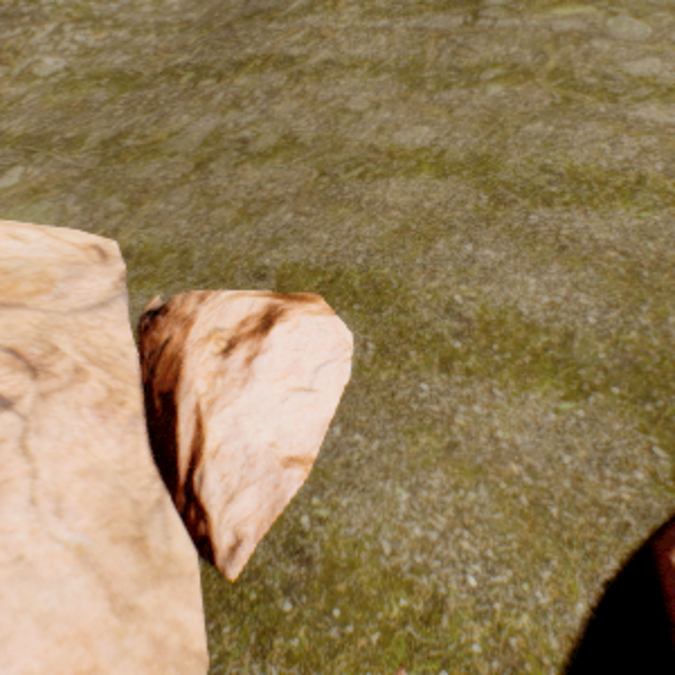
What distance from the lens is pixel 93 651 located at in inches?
238

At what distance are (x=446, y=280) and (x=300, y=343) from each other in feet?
6.26

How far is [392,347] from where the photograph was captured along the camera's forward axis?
796 cm

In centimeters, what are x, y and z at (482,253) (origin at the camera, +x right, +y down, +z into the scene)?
(182, -108, 885)

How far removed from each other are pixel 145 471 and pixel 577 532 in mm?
4187

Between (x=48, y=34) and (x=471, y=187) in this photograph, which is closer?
(x=471, y=187)

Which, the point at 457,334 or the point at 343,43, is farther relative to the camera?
the point at 343,43

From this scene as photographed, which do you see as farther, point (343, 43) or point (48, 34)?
point (48, 34)

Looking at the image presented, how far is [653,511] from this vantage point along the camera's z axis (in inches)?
243

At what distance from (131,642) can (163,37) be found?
743 inches

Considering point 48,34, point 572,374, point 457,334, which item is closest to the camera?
point 572,374

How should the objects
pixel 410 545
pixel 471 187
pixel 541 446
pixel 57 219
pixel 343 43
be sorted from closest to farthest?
pixel 410 545 → pixel 541 446 → pixel 471 187 → pixel 57 219 → pixel 343 43

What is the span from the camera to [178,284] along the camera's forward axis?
1045 cm

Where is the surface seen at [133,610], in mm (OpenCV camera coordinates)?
(-1577, 2059, 6300)

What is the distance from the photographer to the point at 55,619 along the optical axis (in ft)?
20.2

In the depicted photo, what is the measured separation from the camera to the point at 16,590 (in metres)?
6.30

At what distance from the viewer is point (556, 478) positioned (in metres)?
6.54

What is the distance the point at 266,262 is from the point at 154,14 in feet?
54.1

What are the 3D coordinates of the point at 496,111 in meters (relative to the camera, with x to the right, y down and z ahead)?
(2.68, -3.80, 11.48)

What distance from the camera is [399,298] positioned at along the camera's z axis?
8.56m

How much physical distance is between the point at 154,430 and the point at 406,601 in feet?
11.3

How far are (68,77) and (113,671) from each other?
18.8 meters

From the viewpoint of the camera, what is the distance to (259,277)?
990 cm
